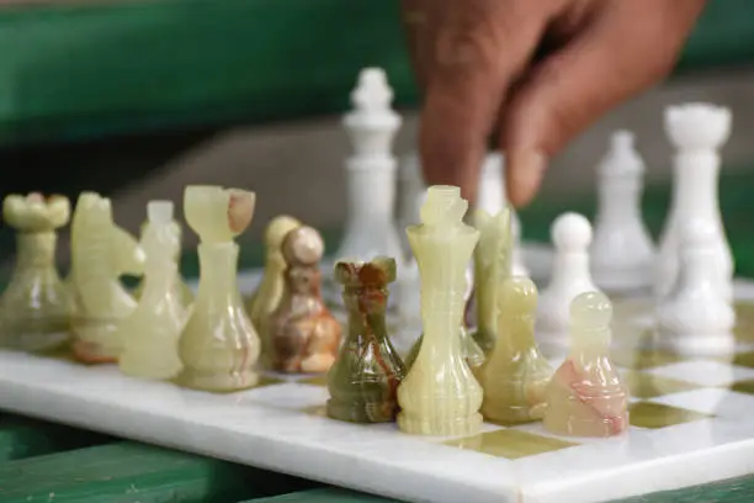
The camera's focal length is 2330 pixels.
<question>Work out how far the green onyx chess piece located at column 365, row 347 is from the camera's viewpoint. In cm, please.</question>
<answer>73.5</answer>
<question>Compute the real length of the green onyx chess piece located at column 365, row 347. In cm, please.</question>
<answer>5.0</answer>
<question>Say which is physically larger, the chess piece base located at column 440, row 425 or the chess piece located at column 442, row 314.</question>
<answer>chess piece</answer>
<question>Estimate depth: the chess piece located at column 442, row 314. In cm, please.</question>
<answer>72.4</answer>
